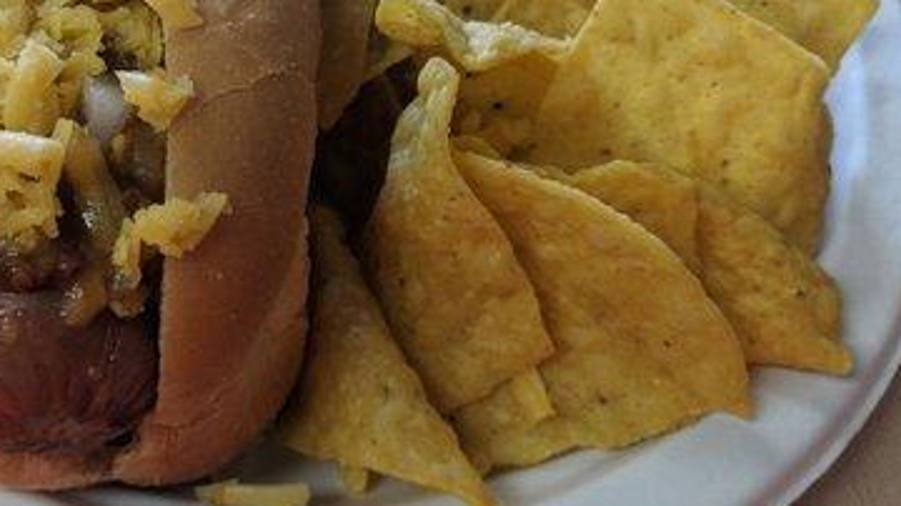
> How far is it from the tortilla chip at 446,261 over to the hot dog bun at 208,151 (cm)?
It comes to 5.0 centimeters.
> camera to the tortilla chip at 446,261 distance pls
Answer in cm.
I'd say 31.6 centimeters.
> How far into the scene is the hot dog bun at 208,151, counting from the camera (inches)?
The camera is 11.3 inches from the hot dog bun at 208,151.
